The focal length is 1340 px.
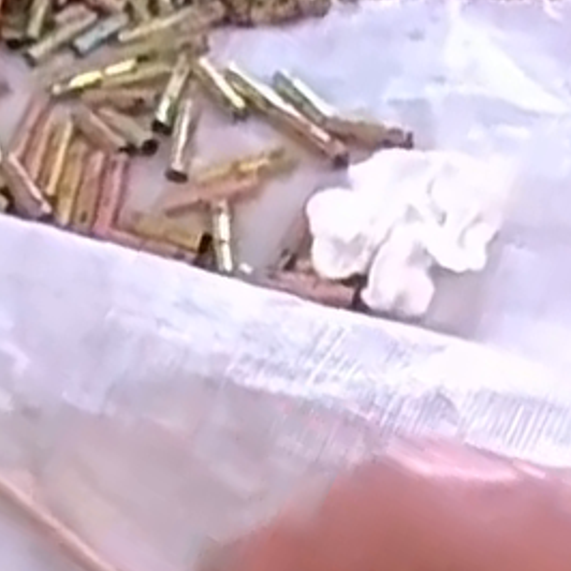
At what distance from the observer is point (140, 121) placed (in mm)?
551

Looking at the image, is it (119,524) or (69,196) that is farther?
(69,196)

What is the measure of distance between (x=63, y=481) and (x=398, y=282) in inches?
5.17

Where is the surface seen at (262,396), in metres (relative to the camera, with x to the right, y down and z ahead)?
(-0.007, 0.033, 0.410)

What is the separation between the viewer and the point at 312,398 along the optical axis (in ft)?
1.332

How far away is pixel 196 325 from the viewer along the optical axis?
448mm

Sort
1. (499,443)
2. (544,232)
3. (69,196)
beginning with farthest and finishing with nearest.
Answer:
(69,196) > (544,232) > (499,443)

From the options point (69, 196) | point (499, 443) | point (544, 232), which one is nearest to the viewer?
point (499, 443)

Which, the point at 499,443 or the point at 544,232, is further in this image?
the point at 544,232

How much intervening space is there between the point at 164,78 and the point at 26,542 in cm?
22.9

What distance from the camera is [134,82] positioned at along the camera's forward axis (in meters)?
0.571

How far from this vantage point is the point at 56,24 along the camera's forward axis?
61.3cm

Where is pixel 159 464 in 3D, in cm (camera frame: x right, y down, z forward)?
(-3.7, 5.3, 40.7)

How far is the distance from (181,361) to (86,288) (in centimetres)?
6.4

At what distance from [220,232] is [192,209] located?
24 mm

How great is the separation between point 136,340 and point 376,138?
13.0 cm

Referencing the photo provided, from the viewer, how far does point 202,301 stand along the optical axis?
460 mm

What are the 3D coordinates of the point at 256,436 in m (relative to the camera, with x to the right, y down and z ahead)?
(-0.008, 0.045, 0.402)

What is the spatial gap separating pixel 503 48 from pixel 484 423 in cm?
20.4

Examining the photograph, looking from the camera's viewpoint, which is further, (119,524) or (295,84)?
(295,84)

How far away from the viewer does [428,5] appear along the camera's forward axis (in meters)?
0.565

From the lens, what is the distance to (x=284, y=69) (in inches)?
21.80

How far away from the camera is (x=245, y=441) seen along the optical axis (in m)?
0.402
